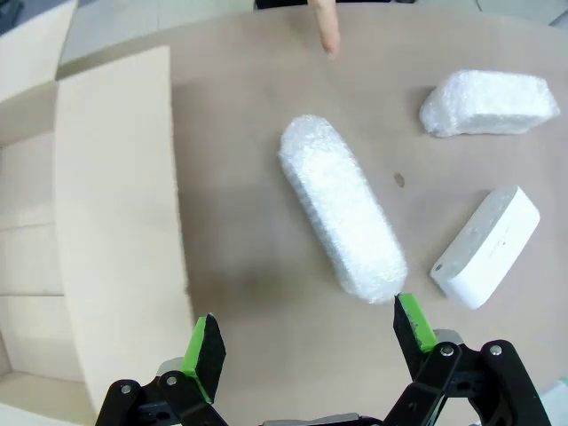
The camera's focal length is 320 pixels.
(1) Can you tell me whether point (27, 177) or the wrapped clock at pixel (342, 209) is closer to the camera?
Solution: wrapped clock at pixel (342, 209)
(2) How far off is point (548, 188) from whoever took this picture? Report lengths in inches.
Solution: 13.4
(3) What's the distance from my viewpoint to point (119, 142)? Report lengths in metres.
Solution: 0.231
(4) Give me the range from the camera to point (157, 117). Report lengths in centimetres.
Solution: 22.9
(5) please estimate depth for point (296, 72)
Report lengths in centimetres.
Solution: 34.4
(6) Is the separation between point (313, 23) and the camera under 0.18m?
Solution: No
